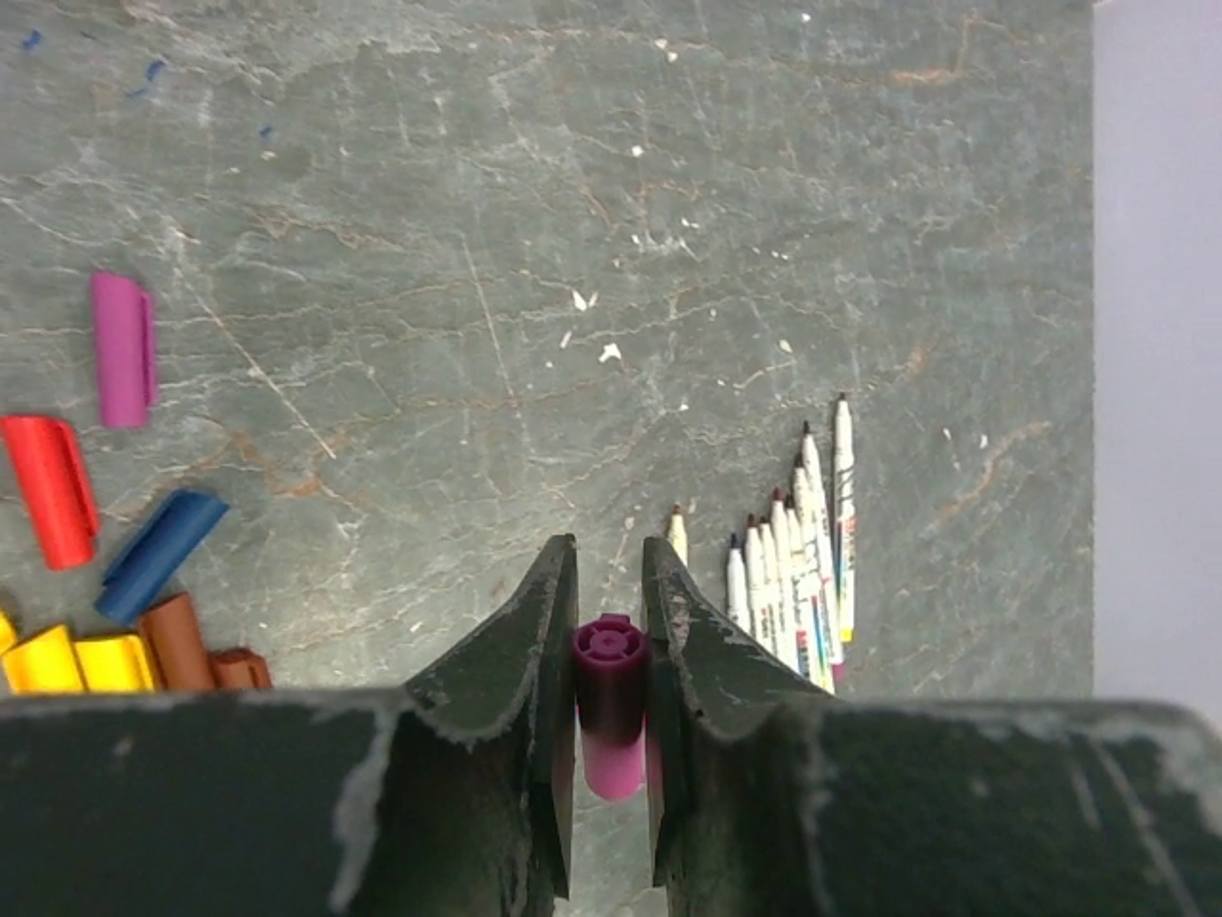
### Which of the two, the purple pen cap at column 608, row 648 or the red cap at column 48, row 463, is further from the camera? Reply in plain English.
The red cap, by depth.

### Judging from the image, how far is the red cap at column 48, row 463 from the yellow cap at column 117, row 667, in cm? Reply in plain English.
Roughly 5.8 centimeters.

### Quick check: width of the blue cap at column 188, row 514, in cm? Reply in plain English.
About 1.4 centimeters, judging by the image.

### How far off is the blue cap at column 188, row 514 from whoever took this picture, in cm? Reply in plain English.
It's about 21.1 centimeters away.

